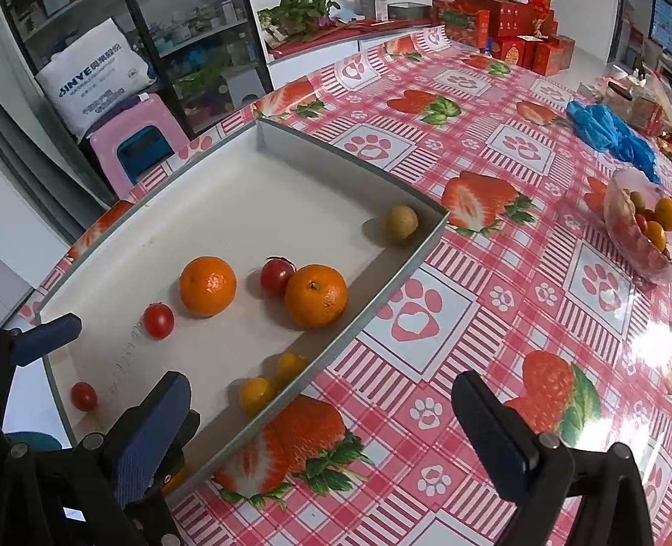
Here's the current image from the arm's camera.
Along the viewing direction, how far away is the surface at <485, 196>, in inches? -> 9.6 in
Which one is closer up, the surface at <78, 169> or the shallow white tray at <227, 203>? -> the shallow white tray at <227, 203>
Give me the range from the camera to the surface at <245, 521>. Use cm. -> 13.1 cm
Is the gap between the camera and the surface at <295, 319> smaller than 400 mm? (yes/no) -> yes
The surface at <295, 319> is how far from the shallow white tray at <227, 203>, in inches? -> 5.5 in
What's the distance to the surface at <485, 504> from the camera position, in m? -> 0.124 m
